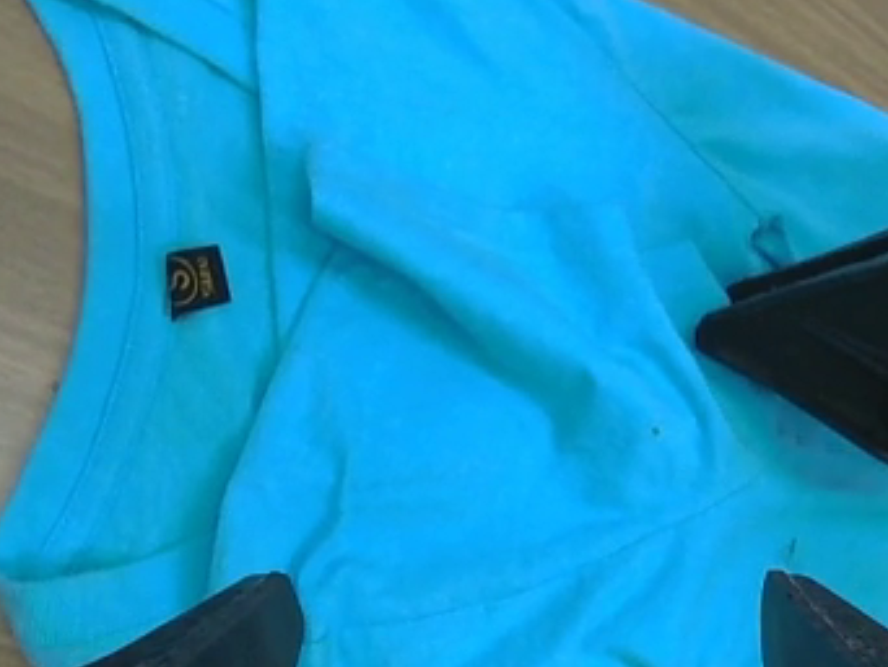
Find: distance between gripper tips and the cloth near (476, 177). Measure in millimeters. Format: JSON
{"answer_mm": 208}
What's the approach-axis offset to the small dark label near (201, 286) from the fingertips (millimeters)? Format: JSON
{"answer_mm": 133}
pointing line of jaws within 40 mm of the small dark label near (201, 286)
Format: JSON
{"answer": false}
